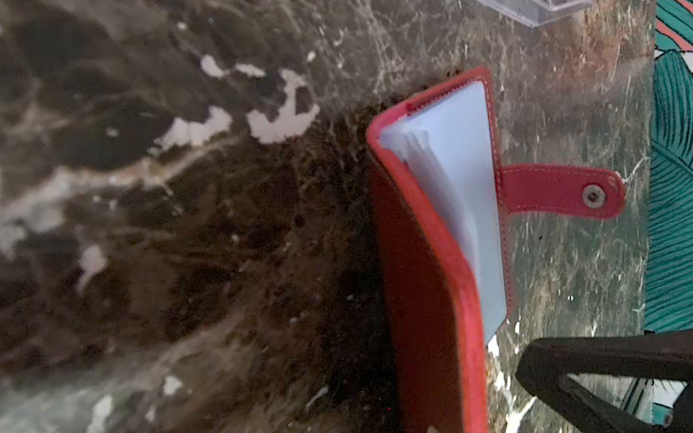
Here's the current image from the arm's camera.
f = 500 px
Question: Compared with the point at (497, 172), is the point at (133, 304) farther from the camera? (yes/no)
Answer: no

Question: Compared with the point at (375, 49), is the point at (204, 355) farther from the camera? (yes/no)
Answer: no

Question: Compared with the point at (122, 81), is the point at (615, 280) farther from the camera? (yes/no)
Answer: yes

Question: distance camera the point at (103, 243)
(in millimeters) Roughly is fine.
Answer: 97 millimeters

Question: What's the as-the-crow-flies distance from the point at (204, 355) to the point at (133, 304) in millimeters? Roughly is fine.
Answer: 18 millimeters

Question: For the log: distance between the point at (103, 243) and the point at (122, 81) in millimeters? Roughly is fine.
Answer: 26 millimeters

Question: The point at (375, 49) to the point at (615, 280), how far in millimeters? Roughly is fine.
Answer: 366 millimeters

